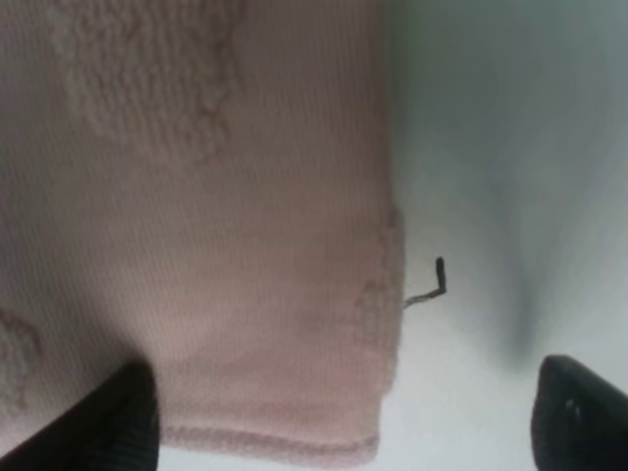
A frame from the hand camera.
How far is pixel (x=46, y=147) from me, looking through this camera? 10.5 centimetres
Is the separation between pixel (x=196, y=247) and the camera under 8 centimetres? no
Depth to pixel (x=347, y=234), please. 11.2 centimetres
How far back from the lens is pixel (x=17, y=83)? 10.2 centimetres
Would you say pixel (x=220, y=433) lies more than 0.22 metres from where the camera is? no
